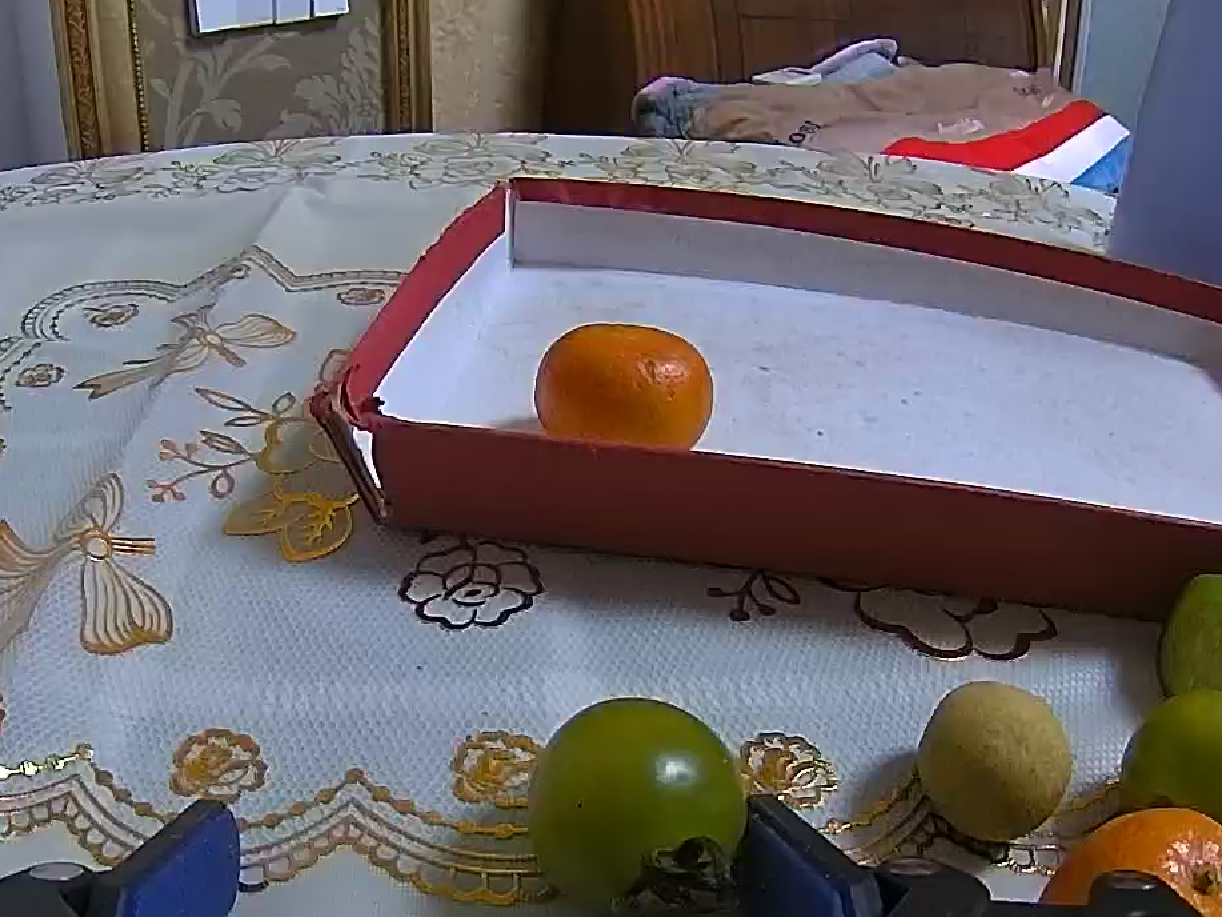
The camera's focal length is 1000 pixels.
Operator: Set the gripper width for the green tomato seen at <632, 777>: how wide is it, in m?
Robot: 0.030 m
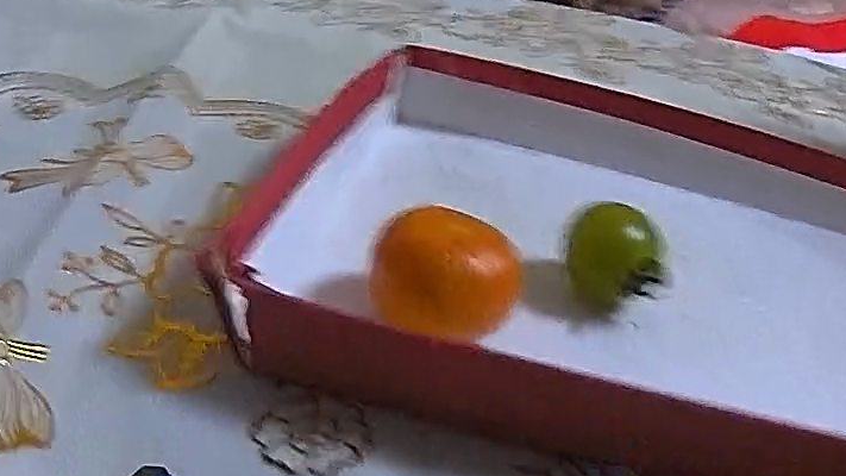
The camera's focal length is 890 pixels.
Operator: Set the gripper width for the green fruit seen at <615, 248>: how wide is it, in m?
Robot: 0.033 m
